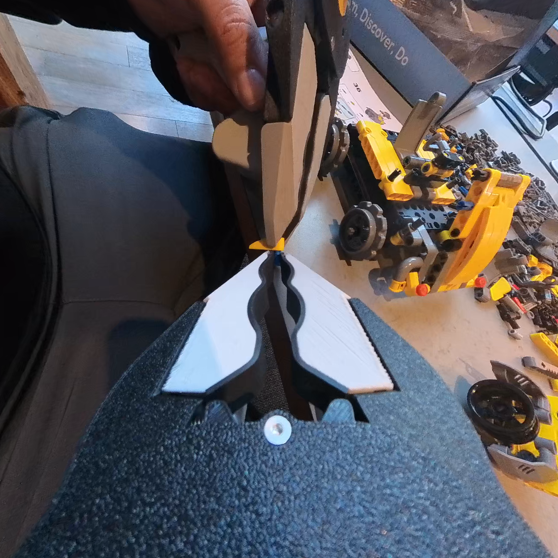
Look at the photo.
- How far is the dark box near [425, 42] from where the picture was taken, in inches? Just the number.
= 11.1
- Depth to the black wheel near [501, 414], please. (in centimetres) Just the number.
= 14.3
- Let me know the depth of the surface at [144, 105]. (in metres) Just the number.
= 1.029
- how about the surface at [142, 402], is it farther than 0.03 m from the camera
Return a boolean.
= true
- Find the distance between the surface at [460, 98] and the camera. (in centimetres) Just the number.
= 28.8
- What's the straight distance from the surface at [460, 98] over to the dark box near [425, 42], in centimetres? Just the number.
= 7.8
